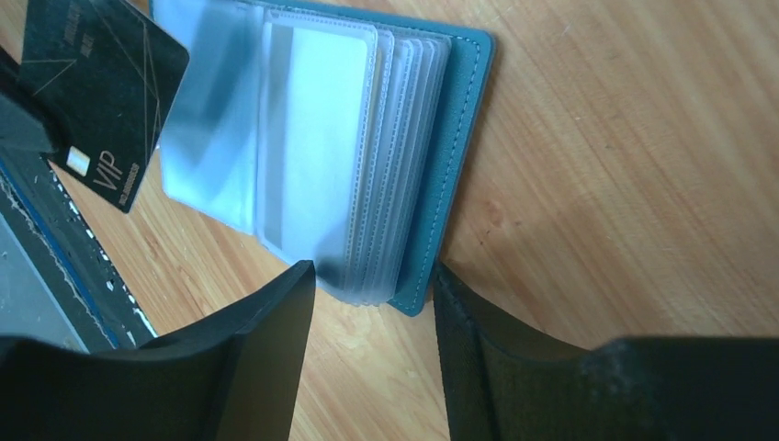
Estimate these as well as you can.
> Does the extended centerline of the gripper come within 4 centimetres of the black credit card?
No.
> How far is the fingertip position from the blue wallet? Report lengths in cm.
5.2
